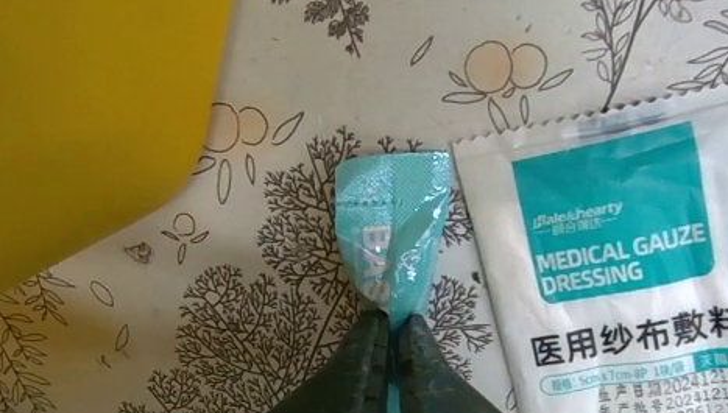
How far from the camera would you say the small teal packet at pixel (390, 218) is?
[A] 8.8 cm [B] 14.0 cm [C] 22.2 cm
B
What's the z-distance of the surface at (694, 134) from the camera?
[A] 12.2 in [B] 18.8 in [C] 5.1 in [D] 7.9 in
C
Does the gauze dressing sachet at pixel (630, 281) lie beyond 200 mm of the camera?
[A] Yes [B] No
B
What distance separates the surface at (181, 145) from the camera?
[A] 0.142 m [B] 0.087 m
A
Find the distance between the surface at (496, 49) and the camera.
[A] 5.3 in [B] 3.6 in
A
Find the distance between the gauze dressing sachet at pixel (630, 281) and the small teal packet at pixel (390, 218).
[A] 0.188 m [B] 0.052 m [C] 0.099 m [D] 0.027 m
B
